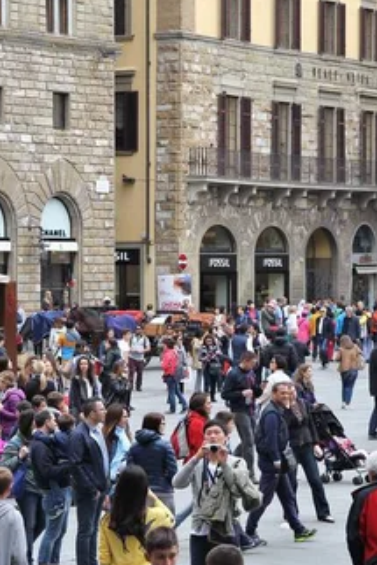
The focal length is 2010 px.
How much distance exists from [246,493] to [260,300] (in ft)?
143

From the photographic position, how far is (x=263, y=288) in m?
58.8

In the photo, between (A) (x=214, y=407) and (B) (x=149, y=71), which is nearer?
(A) (x=214, y=407)

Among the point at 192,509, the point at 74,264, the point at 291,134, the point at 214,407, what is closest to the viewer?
the point at 192,509

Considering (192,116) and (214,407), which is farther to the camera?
(192,116)

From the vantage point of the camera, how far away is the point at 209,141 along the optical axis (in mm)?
56052

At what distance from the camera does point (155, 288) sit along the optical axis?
2180 inches

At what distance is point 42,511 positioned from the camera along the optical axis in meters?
16.9

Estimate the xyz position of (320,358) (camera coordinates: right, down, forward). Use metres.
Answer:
(3.11, 1.81, 47.54)

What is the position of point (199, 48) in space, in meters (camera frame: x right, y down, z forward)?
(0.29, -6.42, 55.32)

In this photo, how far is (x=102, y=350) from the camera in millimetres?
38541

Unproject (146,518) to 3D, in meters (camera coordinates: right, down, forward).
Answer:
(-0.24, 1.36, 11.51)

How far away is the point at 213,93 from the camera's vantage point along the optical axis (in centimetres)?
5604

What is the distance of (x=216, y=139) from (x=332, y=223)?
22.0 feet

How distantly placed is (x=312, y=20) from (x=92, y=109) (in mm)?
11885

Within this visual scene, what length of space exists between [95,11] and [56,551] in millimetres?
35531

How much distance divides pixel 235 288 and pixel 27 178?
1030 centimetres

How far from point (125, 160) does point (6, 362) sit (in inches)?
1251

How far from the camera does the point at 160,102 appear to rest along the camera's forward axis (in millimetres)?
55143

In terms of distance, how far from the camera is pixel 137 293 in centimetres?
5569

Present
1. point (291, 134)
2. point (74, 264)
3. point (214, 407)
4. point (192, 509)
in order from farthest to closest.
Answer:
point (291, 134) → point (74, 264) → point (214, 407) → point (192, 509)

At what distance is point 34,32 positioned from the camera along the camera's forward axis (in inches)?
1917
